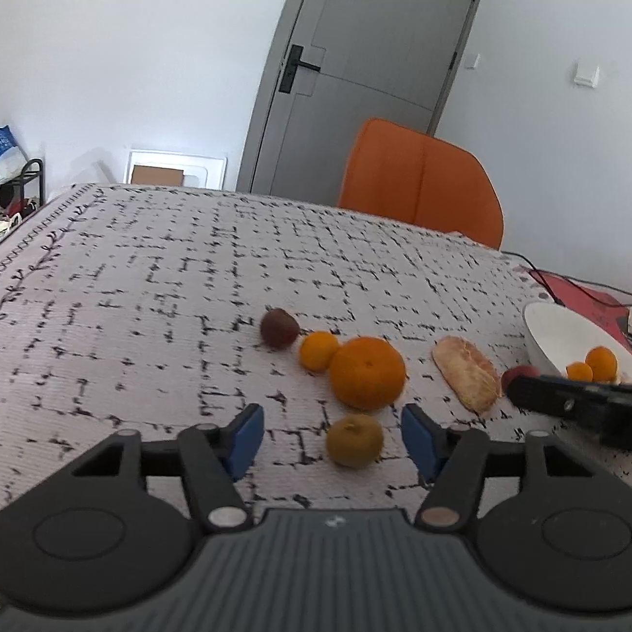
<question>Let's figure out how wide the yellow-green fruit at (355,441) is. Measure in inches. Tell me briefly.</question>
<answer>Edge to edge, the yellow-green fruit at (355,441) spans 1.1 inches.</answer>
<question>Width of the dark brown fruit at (278,327) greater than 2 inches? True or false?</question>
<answer>False</answer>
<question>Let me know the depth of the dark brown fruit at (278,327). Measure in inches. Answer in a sentence.</question>
<answer>Looking through the camera, the dark brown fruit at (278,327) is about 8.6 inches away.</answer>
<question>Who's closer to the camera, the yellow-green fruit at (355,441) or the orange chair? Answer in a sentence.</question>
<answer>In this photo, of the yellow-green fruit at (355,441) and the orange chair, the one closer to the camera is the yellow-green fruit.</answer>
